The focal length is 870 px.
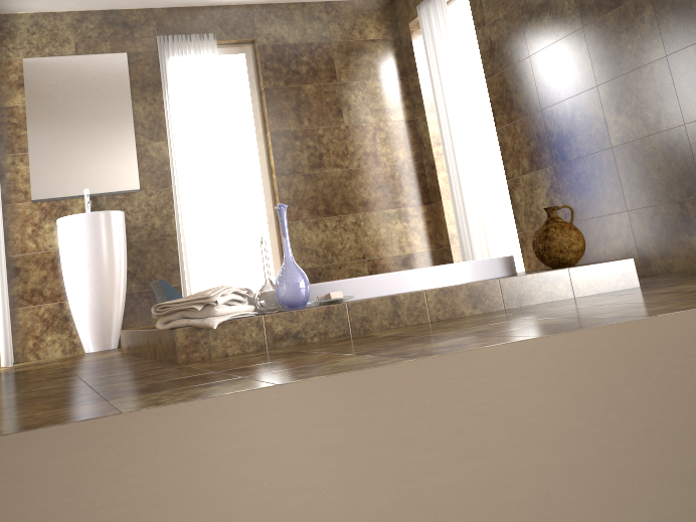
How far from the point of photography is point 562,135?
17.6 ft

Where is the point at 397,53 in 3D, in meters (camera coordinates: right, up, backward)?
(0.43, 1.72, -7.21)

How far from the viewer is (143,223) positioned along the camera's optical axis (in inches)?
252

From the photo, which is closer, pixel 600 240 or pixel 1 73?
pixel 600 240

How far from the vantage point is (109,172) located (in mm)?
6326

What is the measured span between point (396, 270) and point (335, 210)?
0.67 m

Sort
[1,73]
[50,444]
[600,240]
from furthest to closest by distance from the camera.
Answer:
[1,73]
[600,240]
[50,444]

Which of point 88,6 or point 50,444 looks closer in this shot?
point 50,444

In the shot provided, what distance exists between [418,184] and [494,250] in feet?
3.62

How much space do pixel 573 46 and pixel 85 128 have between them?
11.5 ft

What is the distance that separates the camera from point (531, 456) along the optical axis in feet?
3.06

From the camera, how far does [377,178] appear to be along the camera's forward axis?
706 centimetres

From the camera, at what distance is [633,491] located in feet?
2.48

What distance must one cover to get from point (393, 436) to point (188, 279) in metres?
5.40

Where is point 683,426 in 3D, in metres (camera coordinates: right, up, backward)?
(0.34, -0.16, -0.97)

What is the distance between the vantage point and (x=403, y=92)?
23.6ft

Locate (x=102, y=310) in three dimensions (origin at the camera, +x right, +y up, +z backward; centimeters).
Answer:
(-162, -32, -588)

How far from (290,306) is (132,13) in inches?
154

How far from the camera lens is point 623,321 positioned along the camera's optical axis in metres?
2.32

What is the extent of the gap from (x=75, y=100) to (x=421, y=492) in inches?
235

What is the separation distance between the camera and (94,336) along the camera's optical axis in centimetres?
590

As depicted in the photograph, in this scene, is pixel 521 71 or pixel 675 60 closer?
pixel 675 60

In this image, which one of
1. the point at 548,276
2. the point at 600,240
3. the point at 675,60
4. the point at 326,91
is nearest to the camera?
the point at 548,276
